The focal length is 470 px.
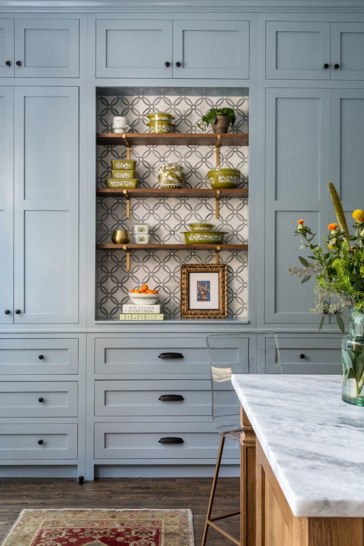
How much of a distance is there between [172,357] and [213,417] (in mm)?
883

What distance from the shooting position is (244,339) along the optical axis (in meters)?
2.23

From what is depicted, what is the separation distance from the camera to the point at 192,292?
10.6ft

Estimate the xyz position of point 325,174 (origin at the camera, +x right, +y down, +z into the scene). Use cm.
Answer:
(91, -63, 300)

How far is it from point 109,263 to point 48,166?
0.78m

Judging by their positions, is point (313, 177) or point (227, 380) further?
point (313, 177)

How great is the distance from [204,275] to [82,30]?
1.76 meters

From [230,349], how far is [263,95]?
5.72 ft

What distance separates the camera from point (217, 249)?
3.17 meters

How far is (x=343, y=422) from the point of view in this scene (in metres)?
1.11

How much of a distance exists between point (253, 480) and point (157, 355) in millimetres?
1471

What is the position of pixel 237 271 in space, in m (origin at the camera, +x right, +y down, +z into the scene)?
(0.39, -0.01, 3.37)

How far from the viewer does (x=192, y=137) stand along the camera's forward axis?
311 cm

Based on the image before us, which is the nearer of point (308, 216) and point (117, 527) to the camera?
point (117, 527)

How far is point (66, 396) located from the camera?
296 cm

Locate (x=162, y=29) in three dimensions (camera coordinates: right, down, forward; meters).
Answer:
(-0.12, -1.55, 3.00)

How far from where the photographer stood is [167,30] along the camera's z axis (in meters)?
3.00

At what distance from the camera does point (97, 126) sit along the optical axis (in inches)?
131

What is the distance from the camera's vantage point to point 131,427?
2.95 meters

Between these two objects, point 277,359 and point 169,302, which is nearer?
point 277,359

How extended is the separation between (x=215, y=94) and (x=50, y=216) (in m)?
1.40
